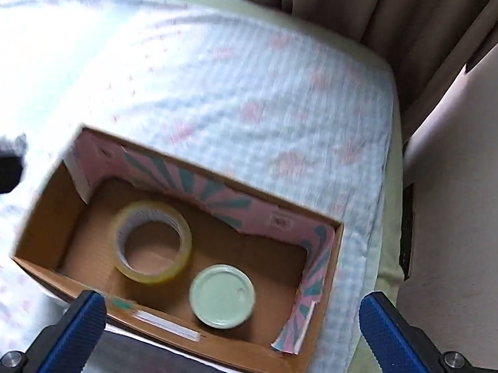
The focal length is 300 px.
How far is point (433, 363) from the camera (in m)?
0.063
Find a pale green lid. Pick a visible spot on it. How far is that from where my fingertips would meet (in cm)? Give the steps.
Where the fingertips would meet: pixel (232, 292), depth ~ 12.9 cm
Pale green lid: pixel (220, 293), depth ~ 31.4 cm
Ahead = object depth - fingertip depth = 31.4 - 12.9 = 18.5 cm
Right of the fingertips ~ -1.1 cm
Down from the fingertips ~ 5.4 cm
Straight-line distance = sqrt(ahead**2 + right**2 + down**2) = sqrt(18.5**2 + (-1.1)**2 + 5.4**2) = 19.3 cm
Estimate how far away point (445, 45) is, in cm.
47.1
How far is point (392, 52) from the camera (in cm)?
60.8
